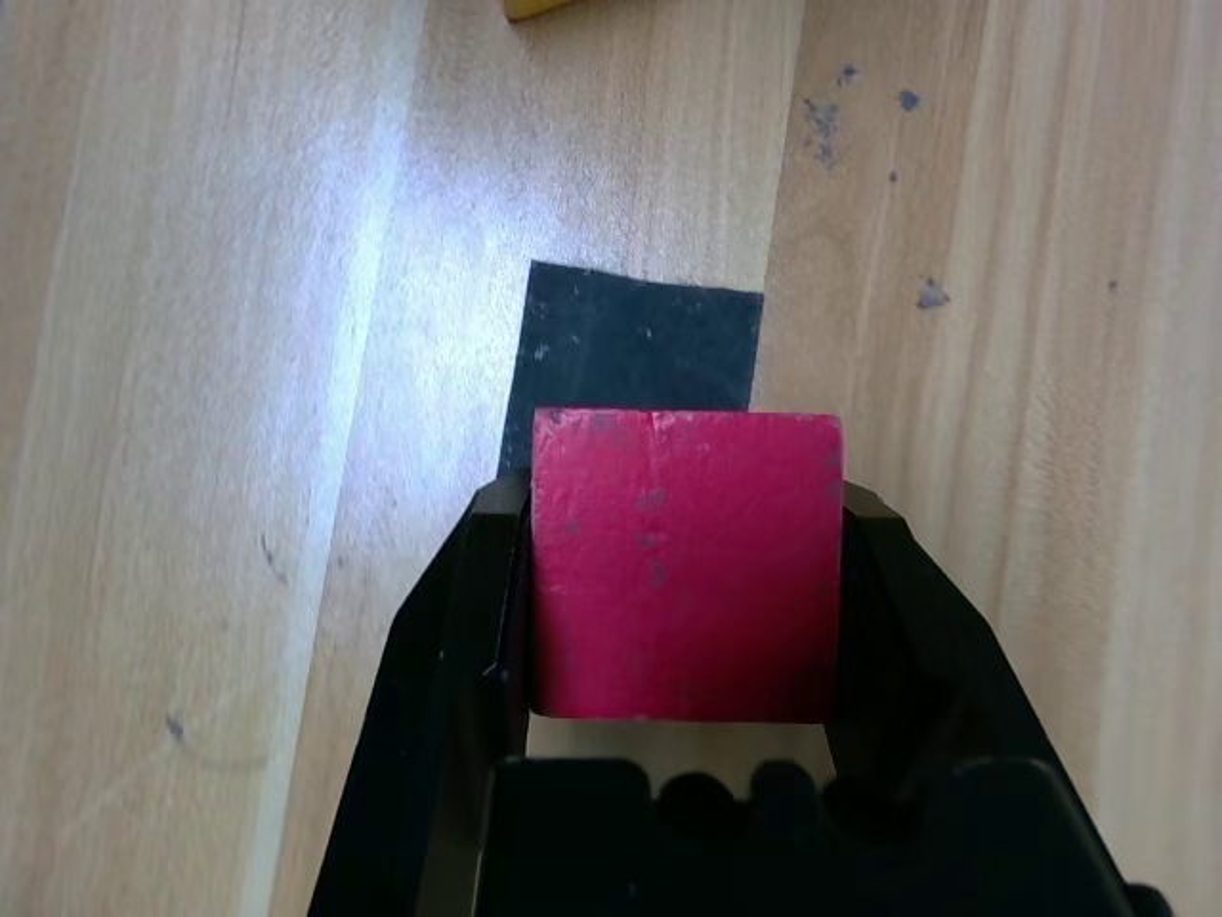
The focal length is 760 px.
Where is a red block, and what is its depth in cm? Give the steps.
Location: (690, 526)
Endpoints: (682, 718), (688, 412)
Apparent size = √((688 − 682)² + (718 − 412)²) = 306 px
True size ≈ 4.3 cm
Depth = focal length × true size ÷ apparent size = 760 × 4.3 ÷ 306 = 10.7 cm
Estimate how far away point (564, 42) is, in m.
0.163
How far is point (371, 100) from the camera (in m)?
0.162
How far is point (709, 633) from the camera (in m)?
0.104
